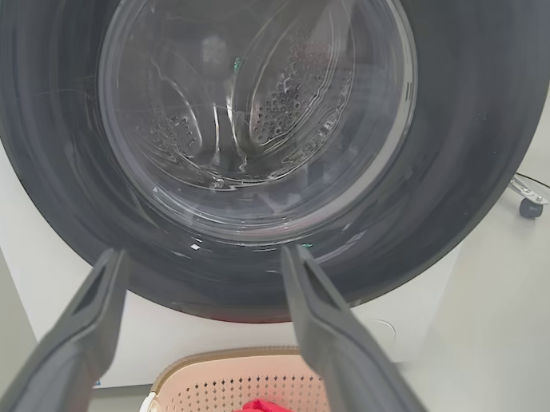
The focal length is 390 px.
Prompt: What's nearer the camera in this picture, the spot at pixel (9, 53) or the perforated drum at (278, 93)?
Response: spot at pixel (9, 53)

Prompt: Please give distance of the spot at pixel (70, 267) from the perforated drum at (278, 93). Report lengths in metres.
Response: 0.321

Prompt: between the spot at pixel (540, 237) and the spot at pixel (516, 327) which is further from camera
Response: spot at pixel (540, 237)

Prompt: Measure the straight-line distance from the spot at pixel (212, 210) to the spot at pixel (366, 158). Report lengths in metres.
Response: 0.180

